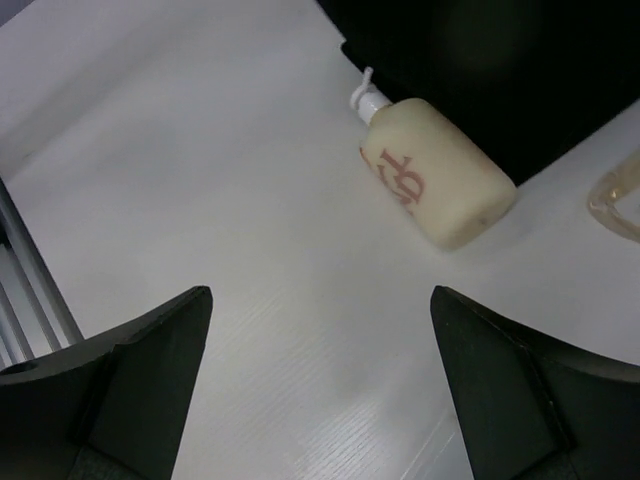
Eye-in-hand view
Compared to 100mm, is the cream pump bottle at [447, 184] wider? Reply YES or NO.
NO
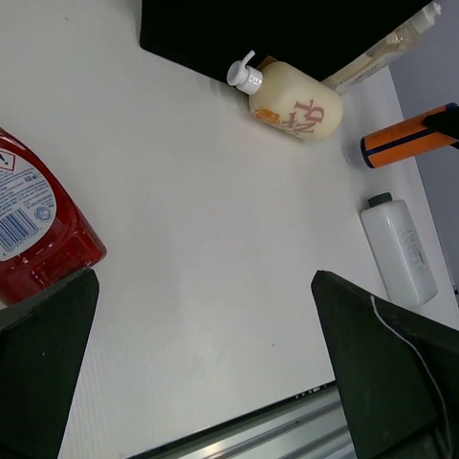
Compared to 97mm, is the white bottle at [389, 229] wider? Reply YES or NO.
NO
